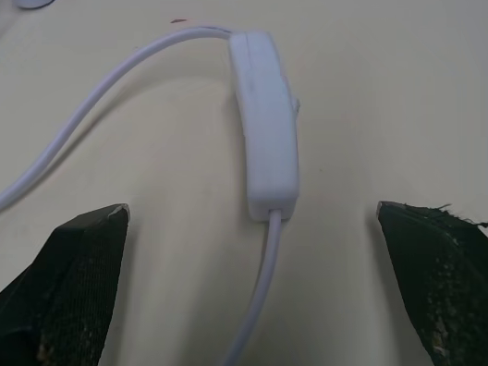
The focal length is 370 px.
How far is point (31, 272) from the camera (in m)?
0.066
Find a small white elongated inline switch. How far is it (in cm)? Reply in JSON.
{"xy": [268, 106], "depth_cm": 10.4}
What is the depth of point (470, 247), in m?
0.067
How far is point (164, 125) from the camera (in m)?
0.139
